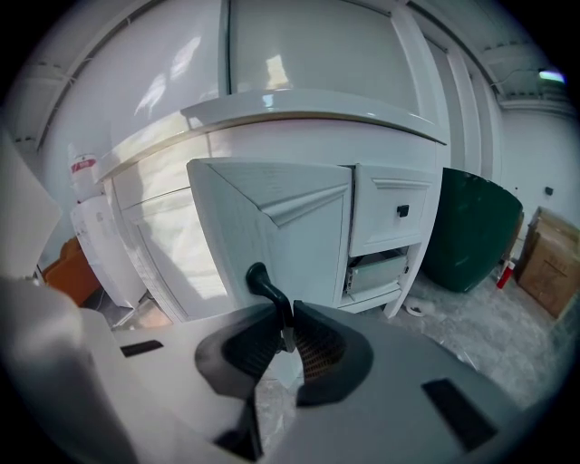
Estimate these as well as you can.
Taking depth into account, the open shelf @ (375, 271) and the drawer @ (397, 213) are 198 mm apart.
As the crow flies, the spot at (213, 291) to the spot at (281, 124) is 424 mm.
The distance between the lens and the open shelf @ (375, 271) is 387 mm.
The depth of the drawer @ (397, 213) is 288 mm.
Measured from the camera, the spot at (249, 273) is 97 mm away.
